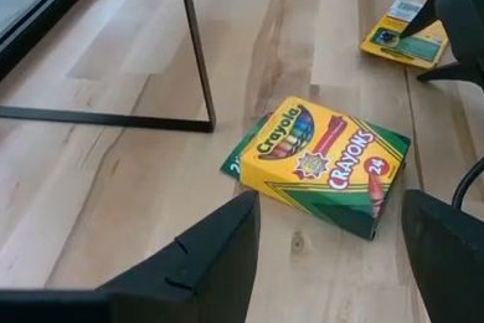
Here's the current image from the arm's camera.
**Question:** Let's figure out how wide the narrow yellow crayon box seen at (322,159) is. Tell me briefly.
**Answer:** Around 0.096 m across.

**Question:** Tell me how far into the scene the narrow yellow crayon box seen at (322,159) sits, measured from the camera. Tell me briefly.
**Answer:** Estimated at 0.264 m.

